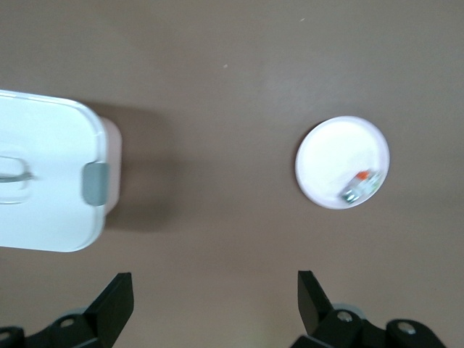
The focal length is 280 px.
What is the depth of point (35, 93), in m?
0.541
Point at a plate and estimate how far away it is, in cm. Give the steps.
Position in the image: (344, 146)
Endpoints: (296, 162), (388, 162)
Span in the image = 388 − 296 = 92 px
Actual span ≈ 18.6 cm
Distance from the camera = focal length × actual span / span in the image = 280 × 18.6 / 92 = 56.6 cm
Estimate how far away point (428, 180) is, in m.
0.578
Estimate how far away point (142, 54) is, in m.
0.531
